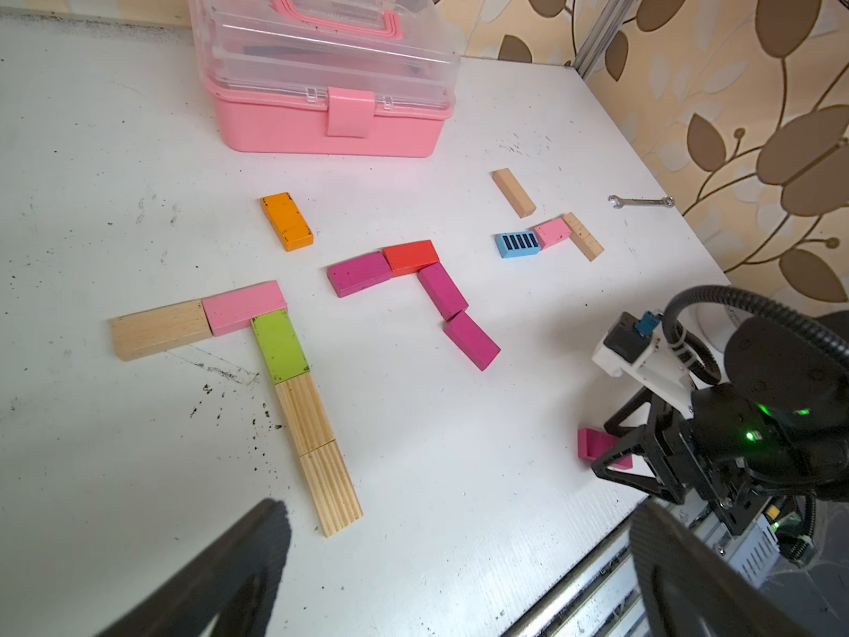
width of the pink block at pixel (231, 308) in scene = 3.3 cm
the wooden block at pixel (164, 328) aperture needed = 3.3 cm
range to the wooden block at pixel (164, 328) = 27.9 cm
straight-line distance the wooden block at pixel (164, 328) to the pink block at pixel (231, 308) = 4.7 cm
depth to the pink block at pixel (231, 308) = 30.3 cm
